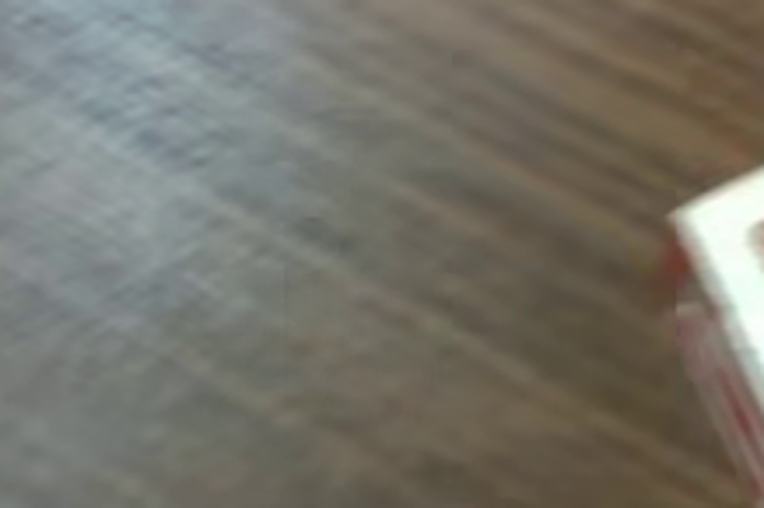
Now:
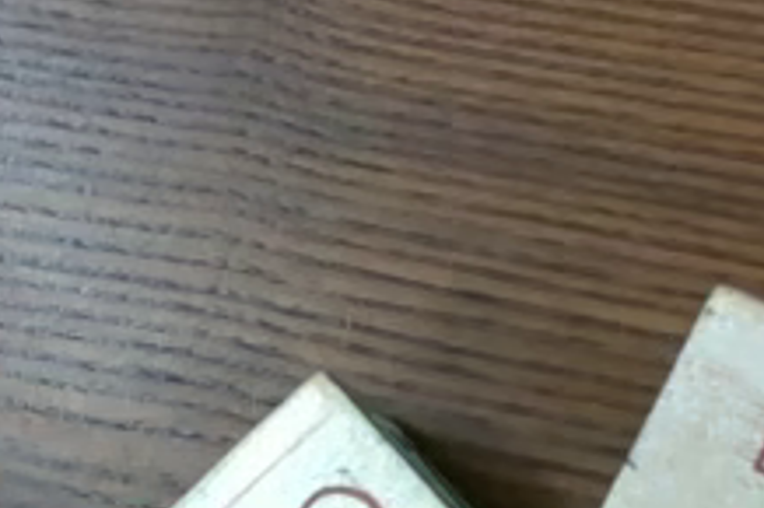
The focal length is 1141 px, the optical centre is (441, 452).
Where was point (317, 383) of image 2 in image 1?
out of view
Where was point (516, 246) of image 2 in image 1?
out of view
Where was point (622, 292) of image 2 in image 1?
out of view
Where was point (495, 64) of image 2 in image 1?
out of view
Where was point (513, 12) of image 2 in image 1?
out of view
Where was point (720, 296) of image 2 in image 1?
out of view
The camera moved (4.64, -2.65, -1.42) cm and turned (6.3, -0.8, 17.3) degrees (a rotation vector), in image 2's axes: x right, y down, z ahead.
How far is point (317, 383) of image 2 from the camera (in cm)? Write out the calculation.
In image 1: out of view, so can't triangulate
Depth by eye ≈ 9.9 cm
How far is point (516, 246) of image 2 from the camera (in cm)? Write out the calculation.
In image 1: out of view, so can't triangulate
Depth by eye ≈ 12.8 cm
